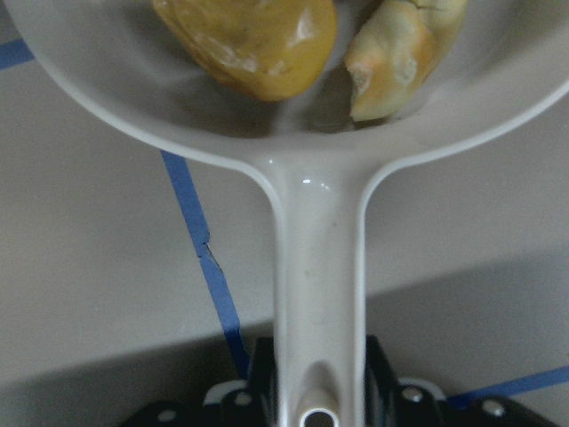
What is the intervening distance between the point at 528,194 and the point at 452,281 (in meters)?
0.057

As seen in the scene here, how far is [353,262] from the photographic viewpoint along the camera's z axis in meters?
0.140

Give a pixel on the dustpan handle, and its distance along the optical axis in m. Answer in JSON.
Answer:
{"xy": [318, 267], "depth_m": 0.139}

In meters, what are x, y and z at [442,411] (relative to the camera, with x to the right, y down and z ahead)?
(0.038, 0.048, 0.101)

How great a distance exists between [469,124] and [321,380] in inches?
4.10

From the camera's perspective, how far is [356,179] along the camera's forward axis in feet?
0.462

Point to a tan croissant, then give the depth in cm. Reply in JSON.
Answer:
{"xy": [400, 49], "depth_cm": 15.8}

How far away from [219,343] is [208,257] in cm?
4.9

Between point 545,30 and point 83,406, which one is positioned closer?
point 545,30

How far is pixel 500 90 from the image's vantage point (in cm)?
15.5

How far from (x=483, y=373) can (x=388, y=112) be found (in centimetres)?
15.7

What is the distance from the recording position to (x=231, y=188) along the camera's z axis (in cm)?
20.3

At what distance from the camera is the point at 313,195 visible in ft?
0.462

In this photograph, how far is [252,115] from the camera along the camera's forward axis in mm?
183

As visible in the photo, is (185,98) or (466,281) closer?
(185,98)

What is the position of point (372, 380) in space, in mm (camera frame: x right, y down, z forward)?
(26, 50, 125)

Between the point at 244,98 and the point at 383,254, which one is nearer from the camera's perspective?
the point at 244,98

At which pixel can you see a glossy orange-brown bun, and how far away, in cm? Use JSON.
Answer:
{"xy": [249, 39], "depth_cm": 14.5}

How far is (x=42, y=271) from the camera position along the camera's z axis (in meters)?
0.213

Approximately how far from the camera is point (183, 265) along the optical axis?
0.696ft
